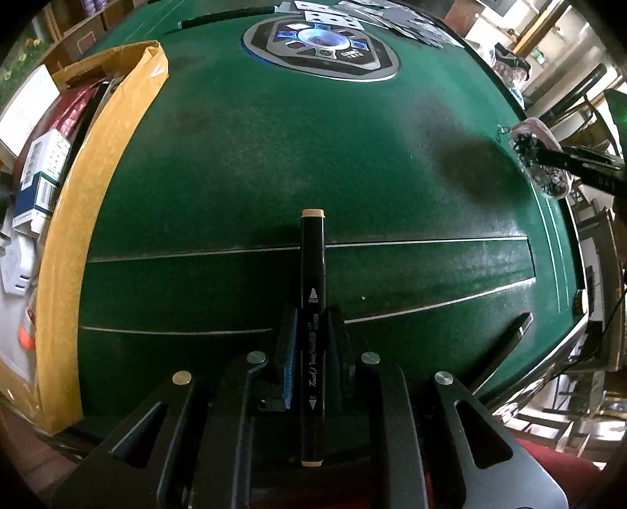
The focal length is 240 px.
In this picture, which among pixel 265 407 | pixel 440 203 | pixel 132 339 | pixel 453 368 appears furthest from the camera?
pixel 440 203

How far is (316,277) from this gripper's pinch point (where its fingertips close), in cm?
2.9

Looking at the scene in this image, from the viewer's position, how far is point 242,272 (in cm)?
13.2

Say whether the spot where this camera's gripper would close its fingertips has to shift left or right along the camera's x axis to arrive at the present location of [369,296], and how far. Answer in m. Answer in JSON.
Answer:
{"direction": "right", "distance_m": 0.035}

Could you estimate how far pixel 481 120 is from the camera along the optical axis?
0.724ft

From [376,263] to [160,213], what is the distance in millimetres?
141

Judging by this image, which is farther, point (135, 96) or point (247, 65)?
point (247, 65)

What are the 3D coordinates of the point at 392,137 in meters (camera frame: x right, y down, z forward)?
(0.068, -0.099, 0.176)

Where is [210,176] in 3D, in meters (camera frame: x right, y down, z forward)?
(-0.066, -0.052, 0.142)

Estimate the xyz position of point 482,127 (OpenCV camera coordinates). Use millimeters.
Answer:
(219, -164, 217)

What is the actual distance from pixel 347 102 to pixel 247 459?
23.4 cm

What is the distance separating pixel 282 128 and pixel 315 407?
178mm

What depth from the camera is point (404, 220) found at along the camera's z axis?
0.16 meters

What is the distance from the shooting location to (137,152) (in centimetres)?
13.7

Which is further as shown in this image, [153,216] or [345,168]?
[345,168]

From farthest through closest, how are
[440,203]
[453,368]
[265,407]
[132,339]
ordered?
1. [440,203]
2. [453,368]
3. [132,339]
4. [265,407]

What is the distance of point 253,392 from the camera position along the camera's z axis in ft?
0.22

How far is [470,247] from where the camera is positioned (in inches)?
6.46

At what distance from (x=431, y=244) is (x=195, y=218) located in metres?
0.16

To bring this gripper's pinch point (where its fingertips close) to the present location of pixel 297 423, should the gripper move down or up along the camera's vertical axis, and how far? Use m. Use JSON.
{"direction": "down", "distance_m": 0.061}

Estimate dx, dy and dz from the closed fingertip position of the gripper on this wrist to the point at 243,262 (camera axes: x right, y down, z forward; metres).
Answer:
(-0.038, -0.031, 0.003)

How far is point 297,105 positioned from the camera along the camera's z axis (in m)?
0.17

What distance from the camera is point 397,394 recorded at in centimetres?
6.1

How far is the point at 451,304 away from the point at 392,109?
0.18 metres

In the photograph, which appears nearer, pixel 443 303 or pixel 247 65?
pixel 443 303

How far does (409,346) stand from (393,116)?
7.53 inches

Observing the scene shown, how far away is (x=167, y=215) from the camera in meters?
0.13
